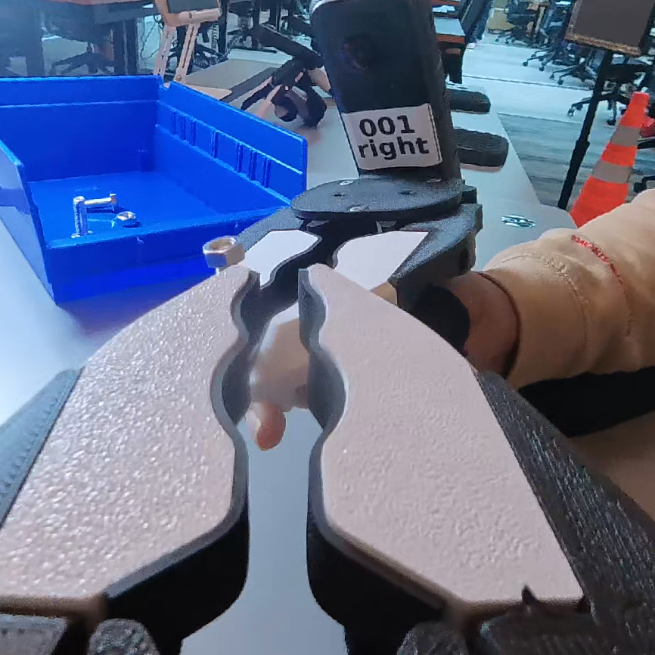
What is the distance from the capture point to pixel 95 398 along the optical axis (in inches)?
3.45

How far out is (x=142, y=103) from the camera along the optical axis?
639 millimetres

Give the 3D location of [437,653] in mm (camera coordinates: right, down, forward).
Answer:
(10, 31, 60)

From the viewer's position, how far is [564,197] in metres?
2.008

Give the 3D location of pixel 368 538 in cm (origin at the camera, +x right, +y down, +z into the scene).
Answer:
(0.4, 2.4, 7.1)

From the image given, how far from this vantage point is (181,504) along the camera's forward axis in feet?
0.240

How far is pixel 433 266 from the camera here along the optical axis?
199mm

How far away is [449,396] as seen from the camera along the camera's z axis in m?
0.093

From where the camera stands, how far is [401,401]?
0.091 m

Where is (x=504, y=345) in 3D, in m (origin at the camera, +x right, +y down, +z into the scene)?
(0.089, 0.008, 0.320)

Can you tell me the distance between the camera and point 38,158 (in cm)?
60.0

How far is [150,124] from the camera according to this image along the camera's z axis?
654mm
